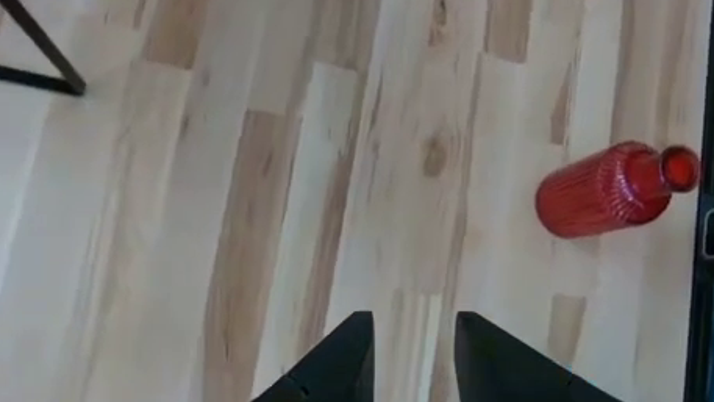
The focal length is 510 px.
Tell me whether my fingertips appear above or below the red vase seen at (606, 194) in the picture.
Below
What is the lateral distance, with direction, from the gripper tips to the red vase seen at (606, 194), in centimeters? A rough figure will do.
Right by 14 centimeters
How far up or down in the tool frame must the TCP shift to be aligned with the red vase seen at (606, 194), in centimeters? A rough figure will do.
Down by 3 centimeters
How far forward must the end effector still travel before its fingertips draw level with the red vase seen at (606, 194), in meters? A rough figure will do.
0.23 meters
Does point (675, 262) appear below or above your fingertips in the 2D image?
Above
